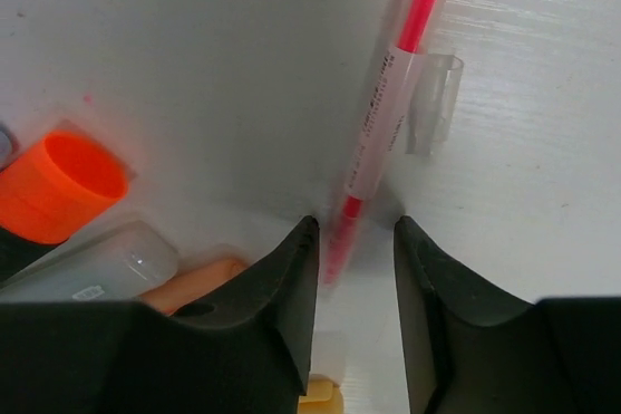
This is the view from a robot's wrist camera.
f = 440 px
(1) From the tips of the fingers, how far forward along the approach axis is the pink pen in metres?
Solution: For the fingertips to be even with the pink pen, the arm must advance 0.011 m.
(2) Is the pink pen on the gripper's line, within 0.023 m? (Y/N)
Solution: N
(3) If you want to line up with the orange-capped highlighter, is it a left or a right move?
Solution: The orange-capped highlighter is positioned to the gripper's left.
